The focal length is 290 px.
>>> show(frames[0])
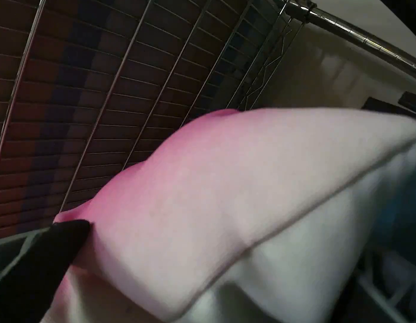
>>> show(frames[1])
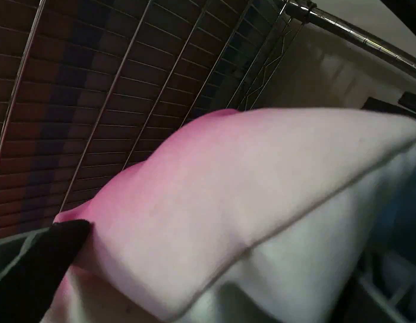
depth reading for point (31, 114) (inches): 9
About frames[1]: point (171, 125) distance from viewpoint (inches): 16
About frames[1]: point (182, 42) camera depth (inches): 13
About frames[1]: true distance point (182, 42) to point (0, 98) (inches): 8
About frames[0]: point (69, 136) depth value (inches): 11
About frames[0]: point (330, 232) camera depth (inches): 3
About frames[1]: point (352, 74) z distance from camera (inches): 21
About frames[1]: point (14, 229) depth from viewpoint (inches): 12
